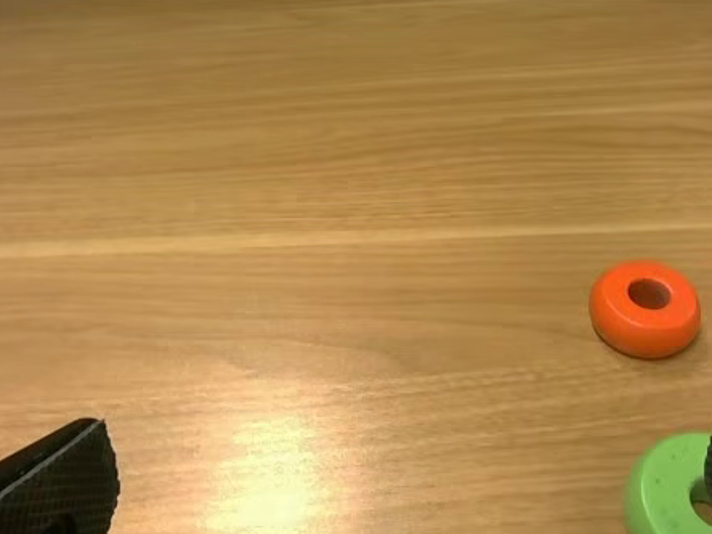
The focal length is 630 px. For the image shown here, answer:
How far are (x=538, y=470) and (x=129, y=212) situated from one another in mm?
247

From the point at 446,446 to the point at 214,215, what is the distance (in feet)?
0.585

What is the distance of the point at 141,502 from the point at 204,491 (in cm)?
2.2

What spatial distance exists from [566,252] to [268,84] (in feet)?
0.802

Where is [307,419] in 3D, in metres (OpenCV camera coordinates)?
(-0.018, 0.058, 0.244)

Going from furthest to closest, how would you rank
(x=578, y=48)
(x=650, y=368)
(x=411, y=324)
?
(x=578, y=48) > (x=411, y=324) > (x=650, y=368)

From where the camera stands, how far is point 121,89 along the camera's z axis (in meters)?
0.446

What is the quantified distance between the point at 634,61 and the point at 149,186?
1.076 feet

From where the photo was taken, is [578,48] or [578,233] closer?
[578,233]

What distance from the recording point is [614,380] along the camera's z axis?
0.787 ft

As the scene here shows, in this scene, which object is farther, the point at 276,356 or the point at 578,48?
the point at 578,48

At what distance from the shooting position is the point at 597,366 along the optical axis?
24.6cm

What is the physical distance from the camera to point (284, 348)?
26.9 cm

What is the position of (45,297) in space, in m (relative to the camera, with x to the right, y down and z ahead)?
(-0.145, 0.014, 0.306)

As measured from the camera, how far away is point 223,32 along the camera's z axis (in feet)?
1.637

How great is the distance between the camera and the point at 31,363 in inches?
10.93

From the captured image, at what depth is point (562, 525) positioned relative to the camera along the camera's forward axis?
0.204m

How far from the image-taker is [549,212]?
0.314m

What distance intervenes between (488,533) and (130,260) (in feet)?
0.694

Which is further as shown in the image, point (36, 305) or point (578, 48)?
point (578, 48)

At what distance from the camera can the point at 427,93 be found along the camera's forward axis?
406 mm

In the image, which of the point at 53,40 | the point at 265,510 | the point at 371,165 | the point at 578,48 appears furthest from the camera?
the point at 53,40

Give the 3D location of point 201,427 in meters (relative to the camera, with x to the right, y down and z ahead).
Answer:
(-0.059, 0.061, 0.246)
